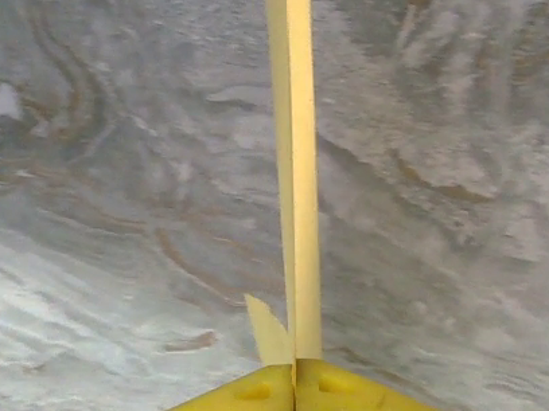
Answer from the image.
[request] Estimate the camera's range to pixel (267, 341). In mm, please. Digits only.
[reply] 209
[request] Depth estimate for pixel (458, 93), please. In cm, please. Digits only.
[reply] 19.2
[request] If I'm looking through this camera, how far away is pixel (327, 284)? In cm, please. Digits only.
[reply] 20.4
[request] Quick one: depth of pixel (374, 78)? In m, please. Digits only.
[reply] 0.202
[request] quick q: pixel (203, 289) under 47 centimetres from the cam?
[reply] yes
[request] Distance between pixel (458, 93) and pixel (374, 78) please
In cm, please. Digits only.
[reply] 3.2
